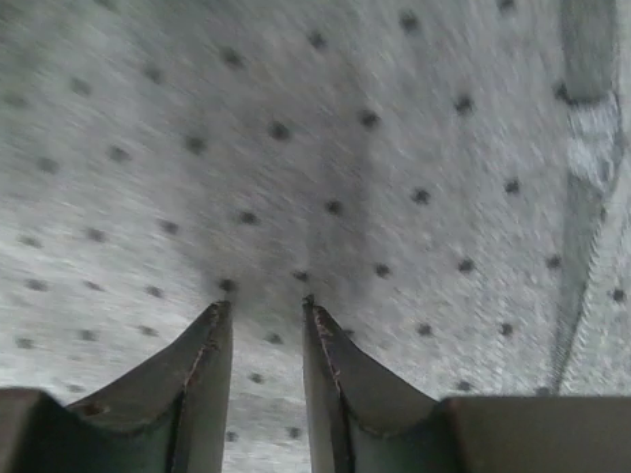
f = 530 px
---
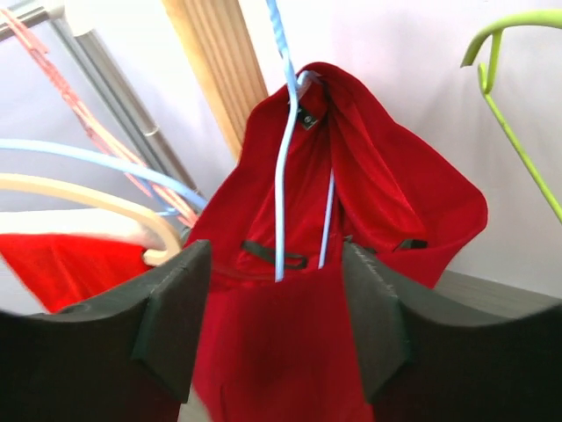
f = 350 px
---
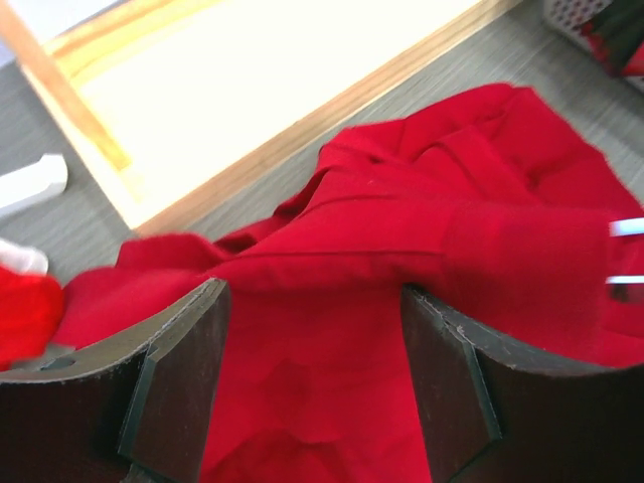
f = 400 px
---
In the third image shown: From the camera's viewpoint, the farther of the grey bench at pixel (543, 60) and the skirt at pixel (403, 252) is the grey bench.
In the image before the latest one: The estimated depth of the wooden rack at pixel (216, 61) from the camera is 8 inches.
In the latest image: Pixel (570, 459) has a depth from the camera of 2 inches.
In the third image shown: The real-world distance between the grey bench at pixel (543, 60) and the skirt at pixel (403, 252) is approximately 18 inches.
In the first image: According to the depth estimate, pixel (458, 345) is 6 inches from the camera.
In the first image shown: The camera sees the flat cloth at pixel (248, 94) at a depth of 5 inches.
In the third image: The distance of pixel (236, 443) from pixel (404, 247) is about 8 inches.
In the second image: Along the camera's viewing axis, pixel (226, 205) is 10 inches out.
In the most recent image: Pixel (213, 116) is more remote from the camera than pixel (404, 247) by 11 inches.
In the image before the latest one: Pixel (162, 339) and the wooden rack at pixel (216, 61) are 7 inches apart.
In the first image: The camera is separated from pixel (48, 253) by 6 inches.
